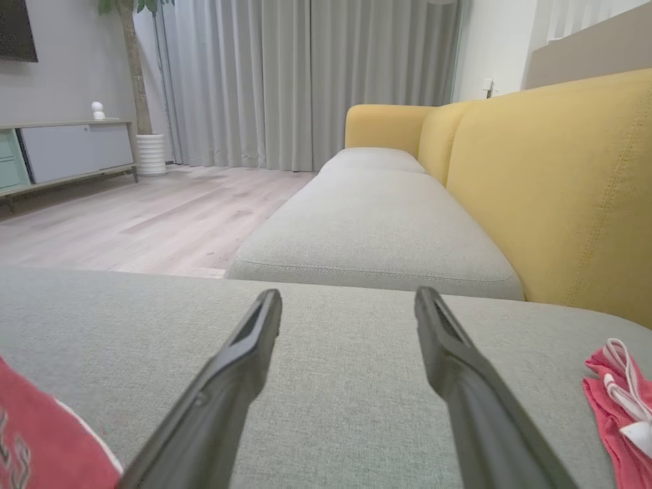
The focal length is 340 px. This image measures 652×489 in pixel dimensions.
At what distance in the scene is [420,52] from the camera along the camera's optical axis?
10.759 feet

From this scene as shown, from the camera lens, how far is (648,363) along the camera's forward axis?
11.79 inches

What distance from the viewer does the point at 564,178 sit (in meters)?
0.541

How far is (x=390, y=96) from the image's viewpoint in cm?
343.0

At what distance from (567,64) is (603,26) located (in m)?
0.201

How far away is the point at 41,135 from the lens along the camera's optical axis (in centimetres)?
206.2

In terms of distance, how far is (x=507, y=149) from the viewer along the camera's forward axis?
814 millimetres

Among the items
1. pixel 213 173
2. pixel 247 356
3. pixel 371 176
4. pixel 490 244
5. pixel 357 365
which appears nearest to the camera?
pixel 247 356

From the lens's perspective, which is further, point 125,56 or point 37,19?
point 125,56

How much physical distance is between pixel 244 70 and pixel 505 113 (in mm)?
3229

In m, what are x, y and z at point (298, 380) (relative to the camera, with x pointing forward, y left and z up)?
(0.257, 0.022, -0.107)

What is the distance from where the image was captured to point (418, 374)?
0.876 feet

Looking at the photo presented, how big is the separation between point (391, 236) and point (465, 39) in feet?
9.831

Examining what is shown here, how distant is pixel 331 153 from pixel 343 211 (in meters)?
3.004

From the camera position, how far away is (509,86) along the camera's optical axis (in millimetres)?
1727

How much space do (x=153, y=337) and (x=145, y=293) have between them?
0.113 m

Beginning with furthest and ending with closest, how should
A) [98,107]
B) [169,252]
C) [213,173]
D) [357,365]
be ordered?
[213,173], [98,107], [169,252], [357,365]

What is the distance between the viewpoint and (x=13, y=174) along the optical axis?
1941 mm

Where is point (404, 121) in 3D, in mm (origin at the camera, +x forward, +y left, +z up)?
(2631, -608, 943)

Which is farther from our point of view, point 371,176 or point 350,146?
point 350,146

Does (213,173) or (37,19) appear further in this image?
(213,173)

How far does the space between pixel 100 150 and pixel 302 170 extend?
1.853m

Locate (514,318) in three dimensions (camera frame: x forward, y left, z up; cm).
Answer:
(36.3, -21.4, -8.4)
